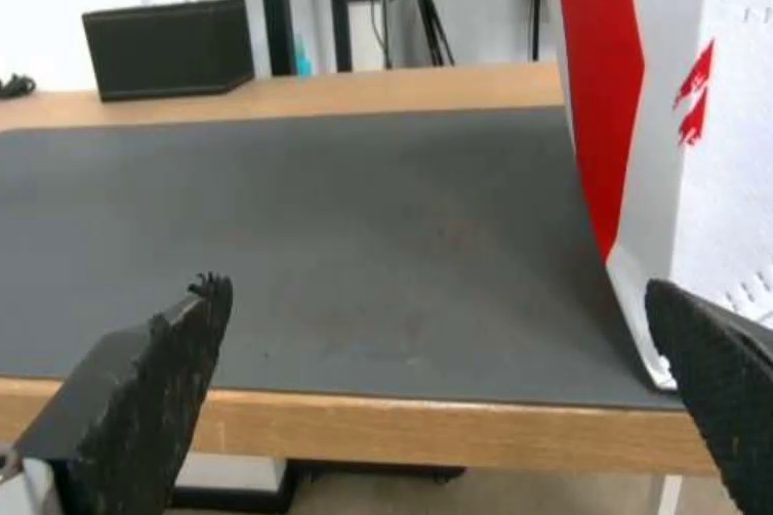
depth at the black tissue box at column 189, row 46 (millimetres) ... 710
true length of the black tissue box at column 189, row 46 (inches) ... 9
